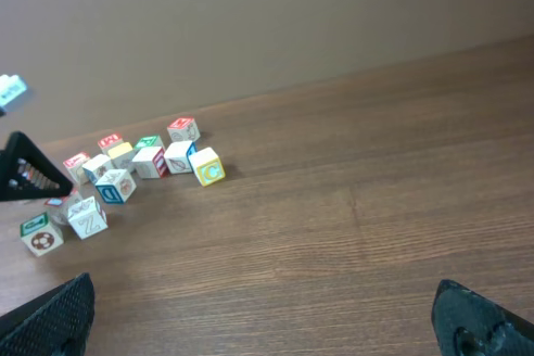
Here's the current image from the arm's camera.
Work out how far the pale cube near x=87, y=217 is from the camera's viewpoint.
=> Approximately 0.373 metres.
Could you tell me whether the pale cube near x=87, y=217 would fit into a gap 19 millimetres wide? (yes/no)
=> No.
